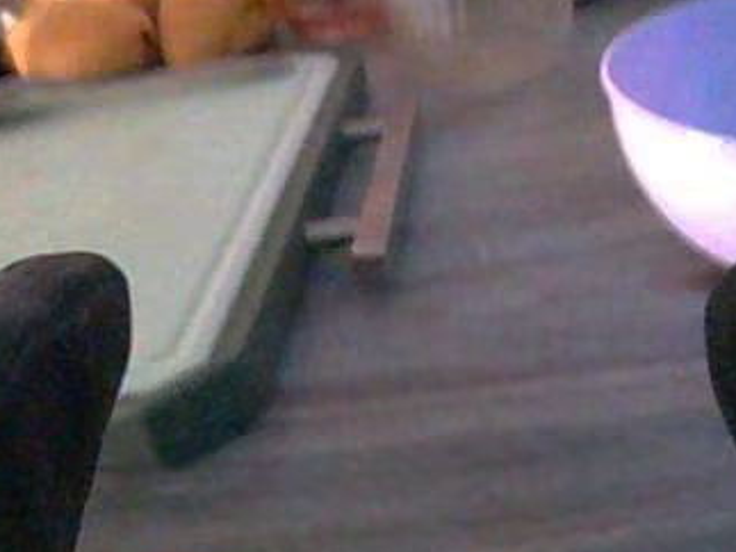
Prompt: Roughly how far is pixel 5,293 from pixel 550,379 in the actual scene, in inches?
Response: 6.9

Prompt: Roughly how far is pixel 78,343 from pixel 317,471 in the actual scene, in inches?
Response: 5.8

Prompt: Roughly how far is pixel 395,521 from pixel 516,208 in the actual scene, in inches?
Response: 5.5

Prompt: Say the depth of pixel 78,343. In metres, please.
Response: 0.086

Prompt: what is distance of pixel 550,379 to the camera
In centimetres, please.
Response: 23.7

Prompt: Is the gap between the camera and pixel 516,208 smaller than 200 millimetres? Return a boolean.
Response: false

